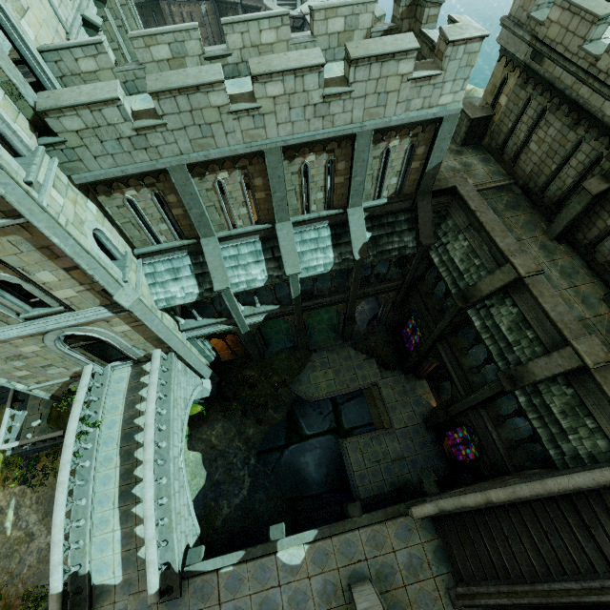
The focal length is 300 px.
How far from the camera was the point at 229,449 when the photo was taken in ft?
62.2

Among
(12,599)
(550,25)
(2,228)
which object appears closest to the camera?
(2,228)

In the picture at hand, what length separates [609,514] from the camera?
9031mm

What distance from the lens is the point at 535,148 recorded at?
1324cm

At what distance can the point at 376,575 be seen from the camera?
10906 millimetres

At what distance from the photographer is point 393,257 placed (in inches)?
593

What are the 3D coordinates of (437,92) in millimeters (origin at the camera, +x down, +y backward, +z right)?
(-6888, -9906, 4319)

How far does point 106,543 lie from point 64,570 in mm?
1325

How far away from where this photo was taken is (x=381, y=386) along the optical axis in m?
20.4

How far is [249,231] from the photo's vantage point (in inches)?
515

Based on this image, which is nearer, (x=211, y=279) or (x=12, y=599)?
(x=211, y=279)

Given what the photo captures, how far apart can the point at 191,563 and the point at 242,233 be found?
12936mm

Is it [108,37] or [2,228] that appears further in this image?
[108,37]

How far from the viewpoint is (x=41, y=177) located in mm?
8289

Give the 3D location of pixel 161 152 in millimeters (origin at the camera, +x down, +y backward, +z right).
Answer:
(-4730, -9430, -4435)

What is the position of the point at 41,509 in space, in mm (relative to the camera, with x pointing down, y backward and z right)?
(11730, -17500, -15121)

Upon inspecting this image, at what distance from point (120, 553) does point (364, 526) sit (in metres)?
9.16

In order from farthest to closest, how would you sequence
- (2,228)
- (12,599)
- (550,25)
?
(12,599) → (550,25) → (2,228)

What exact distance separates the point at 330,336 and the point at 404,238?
9.72m

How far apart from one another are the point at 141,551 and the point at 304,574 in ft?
20.0

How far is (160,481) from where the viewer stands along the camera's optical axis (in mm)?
11766

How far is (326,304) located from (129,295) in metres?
9.91

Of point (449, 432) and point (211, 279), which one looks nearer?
point (211, 279)
